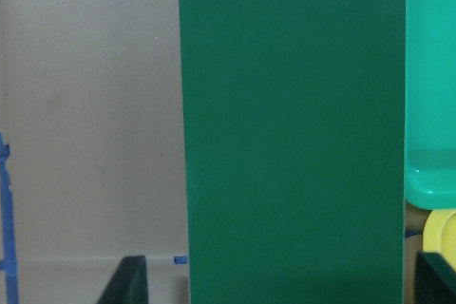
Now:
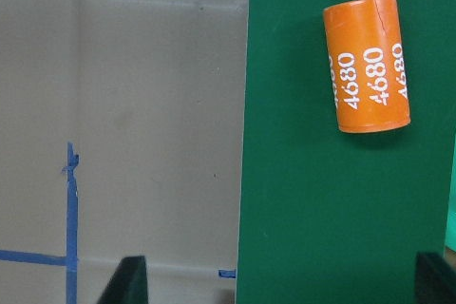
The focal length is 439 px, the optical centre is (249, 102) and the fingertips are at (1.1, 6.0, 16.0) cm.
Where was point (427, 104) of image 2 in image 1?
[373, 65]
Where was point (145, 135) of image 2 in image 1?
[81, 117]
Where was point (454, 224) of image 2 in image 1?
[414, 179]
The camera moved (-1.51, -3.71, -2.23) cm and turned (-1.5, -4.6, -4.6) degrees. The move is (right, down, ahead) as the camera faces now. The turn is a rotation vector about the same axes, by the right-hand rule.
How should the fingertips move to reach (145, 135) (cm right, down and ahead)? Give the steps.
In image 1: (81, 117)
Lens distortion: small
With the camera's turn undone = (81, 117) rotated by (1.5, 4.6, 4.6) degrees = (120, 93)
Disparity in y = 93 - 135 = -42 px
Pixels from centre = 93 - 102 = -9 px
Depth = (focal length * move down - pixels from centre * move ahead) / disparity = (439 * (-3.71) - (-9) * (-2.23)) / (-42) = (-1628.69 - 20.07) / (-42) = -1648.76 / (-42) = 39.3 cm
Right of the camera = (x - centre x) * depth / focal length = (145 - 249) * 39.3 / 439 = -9.3 cm
Down from the camera = (y - centre y) * depth / focal length = (135 - 102) * 39.3 / 439 = 3.0 cm
From the fingertips = (right, down, depth) - fingertips = (-9.3, 3.0, 39.3) - (1.1, 6.0, 16.0) = (-10.4, -3.0, 23.3) cm
Between the fingers? no
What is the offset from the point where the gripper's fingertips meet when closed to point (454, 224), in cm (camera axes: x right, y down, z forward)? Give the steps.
In image 1: (414, 179)
Lens distortion: small
With the camera's turn undone = (414, 179) rotated by (1.5, 4.6, 4.6) degrees = (448, 184)
Disparity in y = 184 - 224 = -40 px
Pixels from centre = 184 - 102 = 82 px
Depth = (focal length * move down - pixels from centre * move ahead) / disparity = (439 * (-3.71) - 82 * (-2.23)) / (-40) = (-1628.69 - (-182.86)) / (-40) = -1445.83 / (-40) = 36.1 cm
Right of the camera = (x - centre x) * depth / focal length = (454 - 249) * 36.1 / 439 = 16.9 cm
Down from the camera = (y - centre y) * depth / focal length = (224 - 102) * 36.1 / 439 = 10.0 cm
From the fingertips = (right, down, depth) - fingertips = (16.9, 10.0, 36.1) - (1.1, 6.0, 16.0) = (15.8, 4.0, 20.1) cm
Between the fingers? no
